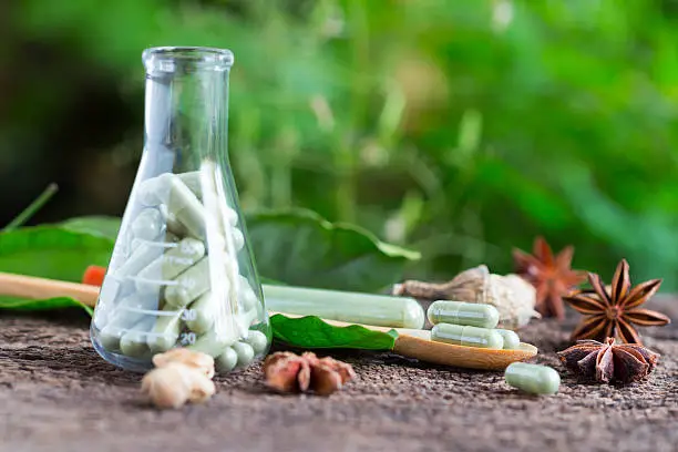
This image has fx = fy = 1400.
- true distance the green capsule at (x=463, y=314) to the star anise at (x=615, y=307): 0.07m
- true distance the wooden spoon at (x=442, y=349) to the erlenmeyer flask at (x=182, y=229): 0.08m
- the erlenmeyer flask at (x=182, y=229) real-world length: 0.08m
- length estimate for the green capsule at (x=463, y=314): 0.02m
